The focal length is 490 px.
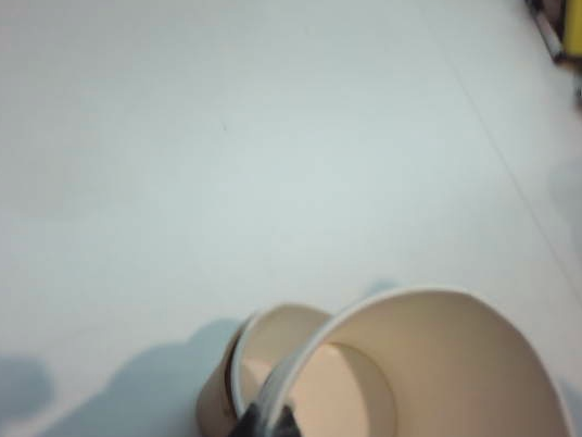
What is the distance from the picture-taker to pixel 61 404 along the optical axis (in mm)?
280

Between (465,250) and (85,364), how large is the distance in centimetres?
33.1

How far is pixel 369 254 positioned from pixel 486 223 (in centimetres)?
15.2

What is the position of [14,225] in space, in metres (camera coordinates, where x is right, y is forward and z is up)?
(-0.169, 0.313, -0.004)

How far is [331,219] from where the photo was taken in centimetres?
40.9

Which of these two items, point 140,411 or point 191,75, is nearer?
point 140,411

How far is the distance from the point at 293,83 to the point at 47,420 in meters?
0.328

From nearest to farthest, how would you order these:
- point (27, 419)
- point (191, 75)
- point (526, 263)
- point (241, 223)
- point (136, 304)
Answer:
1. point (27, 419)
2. point (136, 304)
3. point (241, 223)
4. point (191, 75)
5. point (526, 263)

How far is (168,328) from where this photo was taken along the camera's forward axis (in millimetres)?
321

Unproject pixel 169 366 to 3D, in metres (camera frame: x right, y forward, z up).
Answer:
(-0.075, 0.311, -0.093)

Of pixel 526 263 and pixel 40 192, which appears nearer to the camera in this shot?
pixel 40 192

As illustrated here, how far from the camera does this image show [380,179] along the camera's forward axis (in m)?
0.451

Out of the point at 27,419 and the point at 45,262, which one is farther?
the point at 45,262

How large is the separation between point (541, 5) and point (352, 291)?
57.2 centimetres

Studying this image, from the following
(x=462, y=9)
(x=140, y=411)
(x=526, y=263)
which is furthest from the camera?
(x=462, y=9)

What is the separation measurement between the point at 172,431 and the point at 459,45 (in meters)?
0.533

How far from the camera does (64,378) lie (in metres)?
0.287

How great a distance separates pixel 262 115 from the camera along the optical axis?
428 millimetres

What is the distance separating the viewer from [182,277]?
1.112 feet

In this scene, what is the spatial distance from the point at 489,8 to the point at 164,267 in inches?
22.90

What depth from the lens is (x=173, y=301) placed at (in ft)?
1.080

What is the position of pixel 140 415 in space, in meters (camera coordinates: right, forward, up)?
(-0.088, 0.293, -0.116)

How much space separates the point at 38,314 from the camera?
296 millimetres
